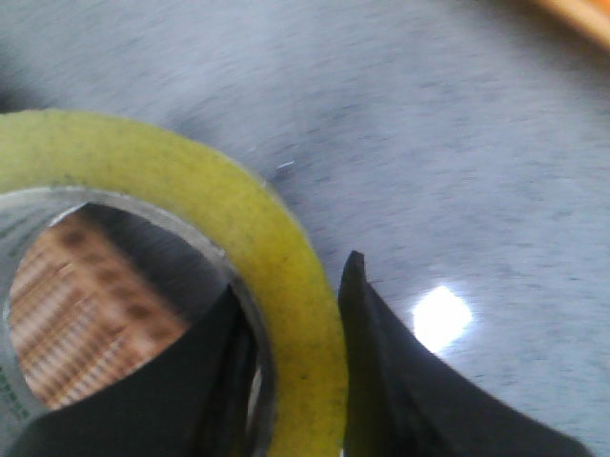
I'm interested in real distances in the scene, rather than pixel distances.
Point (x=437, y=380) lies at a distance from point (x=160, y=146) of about 0.07 meters.
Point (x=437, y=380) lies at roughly 0.08 meters from the camera.
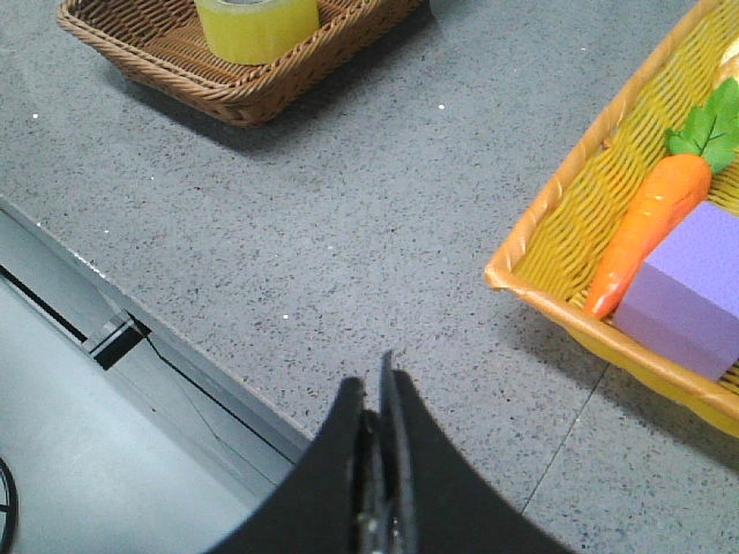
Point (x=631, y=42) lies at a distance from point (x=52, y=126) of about 0.53 meters.
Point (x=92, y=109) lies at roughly 0.52 meters from the camera.
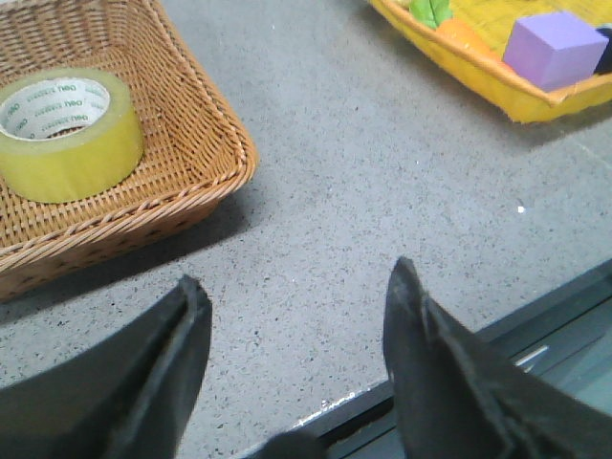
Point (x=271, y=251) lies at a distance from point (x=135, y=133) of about 0.15 meters.
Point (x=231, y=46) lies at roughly 0.56 meters from the camera.
